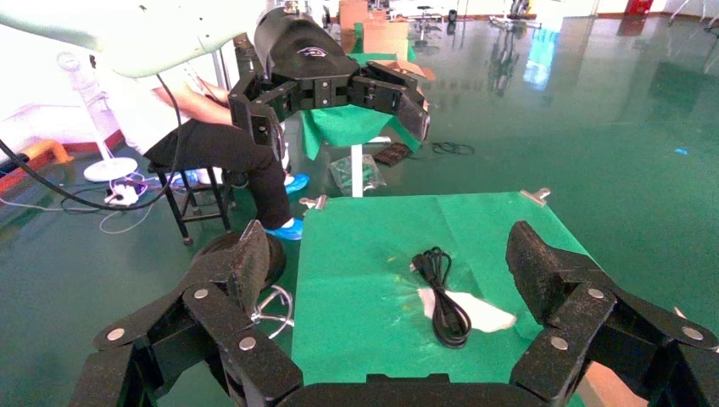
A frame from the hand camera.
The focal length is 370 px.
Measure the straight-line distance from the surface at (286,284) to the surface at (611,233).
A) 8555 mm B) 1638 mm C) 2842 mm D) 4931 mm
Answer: B
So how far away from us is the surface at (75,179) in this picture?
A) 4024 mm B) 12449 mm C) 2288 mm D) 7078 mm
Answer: C
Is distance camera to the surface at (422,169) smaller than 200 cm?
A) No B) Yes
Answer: A
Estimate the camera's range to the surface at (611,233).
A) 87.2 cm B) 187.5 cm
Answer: B
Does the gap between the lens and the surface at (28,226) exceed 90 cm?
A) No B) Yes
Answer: B
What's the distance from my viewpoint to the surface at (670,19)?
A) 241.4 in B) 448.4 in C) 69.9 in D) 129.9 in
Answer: A
